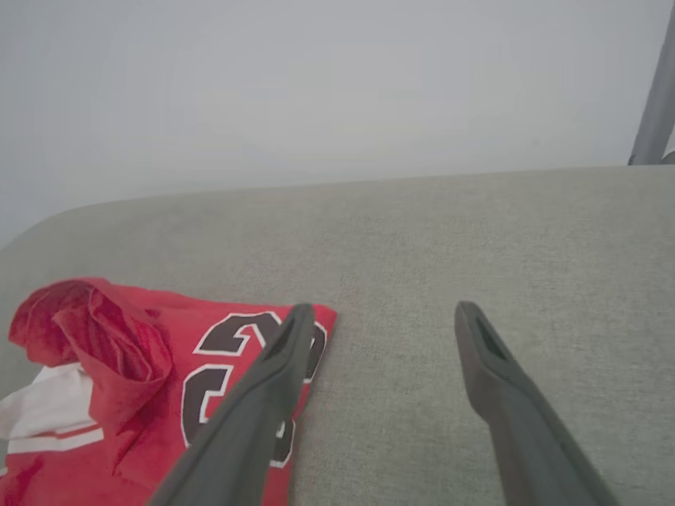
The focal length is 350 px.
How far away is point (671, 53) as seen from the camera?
37.5 centimetres

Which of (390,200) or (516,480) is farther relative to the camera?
(390,200)

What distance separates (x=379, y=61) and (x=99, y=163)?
59.6 cm

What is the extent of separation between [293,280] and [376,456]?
0.522ft

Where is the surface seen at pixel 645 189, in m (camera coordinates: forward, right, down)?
(0.286, 0.284, -0.059)

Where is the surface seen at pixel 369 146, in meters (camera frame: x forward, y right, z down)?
(0.554, 0.053, -0.171)

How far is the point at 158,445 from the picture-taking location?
209 millimetres

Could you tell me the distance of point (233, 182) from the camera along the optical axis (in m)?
0.68

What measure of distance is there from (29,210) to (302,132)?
76.3 centimetres

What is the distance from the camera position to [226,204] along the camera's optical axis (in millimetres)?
464

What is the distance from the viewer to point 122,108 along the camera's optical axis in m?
0.63

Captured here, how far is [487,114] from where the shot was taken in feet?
1.55

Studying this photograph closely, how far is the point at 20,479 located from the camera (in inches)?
9.59

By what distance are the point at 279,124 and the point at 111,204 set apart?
0.30 meters

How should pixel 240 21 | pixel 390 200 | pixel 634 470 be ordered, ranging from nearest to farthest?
pixel 634 470 < pixel 390 200 < pixel 240 21

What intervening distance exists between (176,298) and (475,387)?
11.22 inches

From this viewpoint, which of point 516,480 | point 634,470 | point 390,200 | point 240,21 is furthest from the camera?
point 240,21

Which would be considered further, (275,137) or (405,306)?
(275,137)

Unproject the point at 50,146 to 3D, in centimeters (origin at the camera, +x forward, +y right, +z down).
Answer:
(73.4, -56.9, -21.3)

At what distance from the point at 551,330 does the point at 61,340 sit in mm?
309

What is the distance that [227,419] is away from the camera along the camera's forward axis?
0.234 ft

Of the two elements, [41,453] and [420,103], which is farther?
[420,103]

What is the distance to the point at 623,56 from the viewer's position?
38.0cm
